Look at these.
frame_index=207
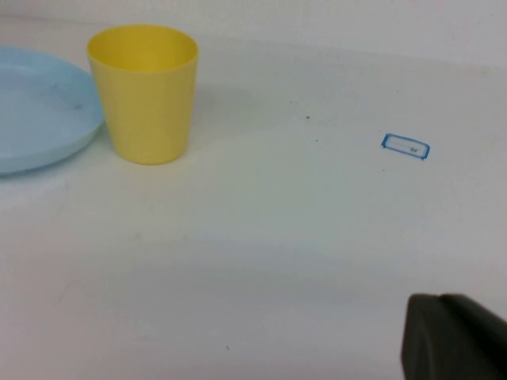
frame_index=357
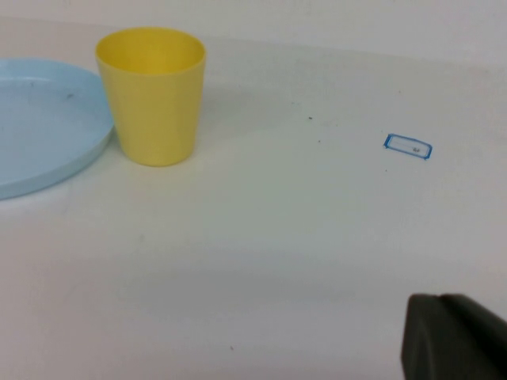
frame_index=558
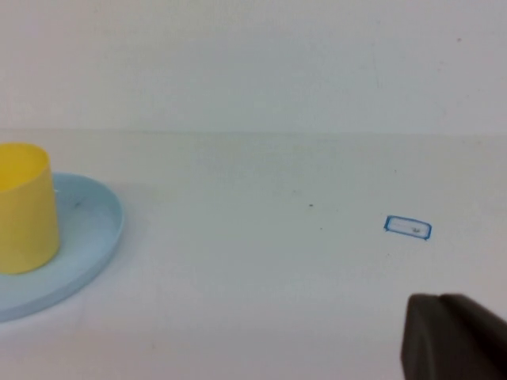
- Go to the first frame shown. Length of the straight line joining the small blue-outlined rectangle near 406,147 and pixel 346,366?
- 221 mm
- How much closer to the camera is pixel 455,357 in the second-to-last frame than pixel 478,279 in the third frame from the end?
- 234 mm
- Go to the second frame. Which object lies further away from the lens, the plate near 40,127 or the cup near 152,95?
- the plate
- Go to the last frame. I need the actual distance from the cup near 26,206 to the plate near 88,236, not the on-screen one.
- 79 mm
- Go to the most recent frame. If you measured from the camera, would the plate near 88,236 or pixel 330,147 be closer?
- the plate near 88,236
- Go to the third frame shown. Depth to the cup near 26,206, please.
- 353 mm
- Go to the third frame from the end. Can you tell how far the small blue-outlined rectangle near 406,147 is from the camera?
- 418 mm
